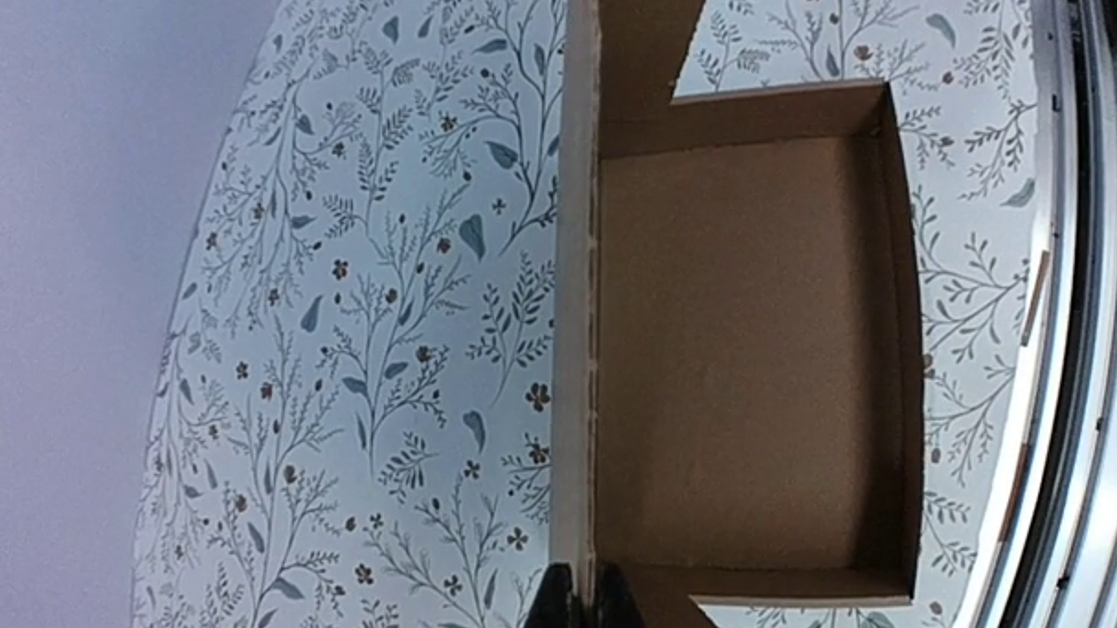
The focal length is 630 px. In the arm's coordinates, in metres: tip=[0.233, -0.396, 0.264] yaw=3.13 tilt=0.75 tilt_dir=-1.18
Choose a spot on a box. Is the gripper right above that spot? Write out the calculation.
Box: pixel (737, 426)
Where the gripper would land: (745, 471)
Offset right in the image: about -0.004 m
Offset up in the image: about 0.025 m
Image right, in the arm's axes = (cos(yaw), sin(yaw)) = (cos(3.13), sin(3.13)) = (-1.000, 0.012)
Image up, in the arm's axes = (-sin(yaw), cos(yaw)) = (-0.012, -1.000)
Move = offset right * image right + offset up * image up = -0.004 * (-1.000, 0.012) + 0.025 * (-0.012, -1.000) = (0.004, -0.025) m
New position = tip + move = (0.233, -0.396) + (0.004, -0.025) = (0.237, -0.421) m
Length of the move = sqrt(0.004^2 + (-0.025)^2) = 0.025 m
Lined up (within 0.02 m)? 0.025 >= 0.02, so no
